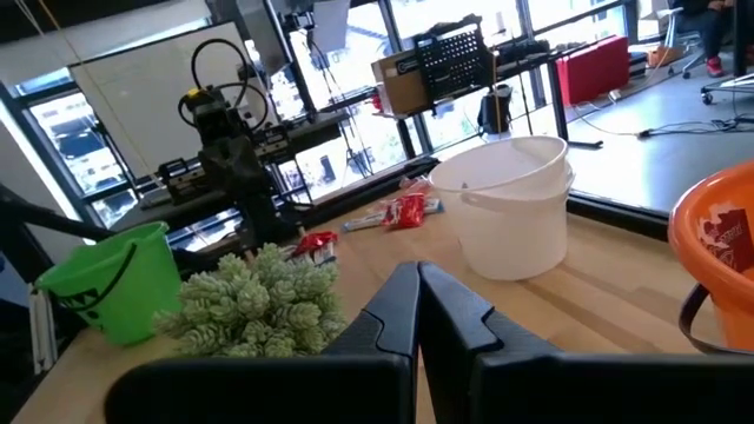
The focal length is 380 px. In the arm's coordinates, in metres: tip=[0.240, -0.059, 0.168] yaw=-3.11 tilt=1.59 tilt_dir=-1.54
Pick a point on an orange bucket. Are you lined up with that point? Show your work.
Orange bucket: at (710, 227)
Spot straight below the gripper: below the picture
Offset right in the picture ≈ 0.145 m
Offset up in the picture ≈ 0.086 m
Picture right, in the arm's axes = (cos(yaw), sin(yaw)) = (cos(-3.11), sin(-3.11)) = (-1.000, -0.032)
Picture up, in the arm's axes = (-sin(yaw), cos(yaw)) = (0.032, -1.000)
Move = offset right × picture right + offset up × picture up = 0.145 × (-1.000, -0.032) + 0.086 × (0.032, -1.000) = (-0.142, -0.091) m
New position = tip + move = (0.240, -0.059) + (-0.142, -0.091) = (0.098, -0.150) m
Length of the move = √((-0.142)² + (-0.091)²) = 0.169 m
Lined up (within 0.02 m)? 0.169 ≥ 0.02, so no
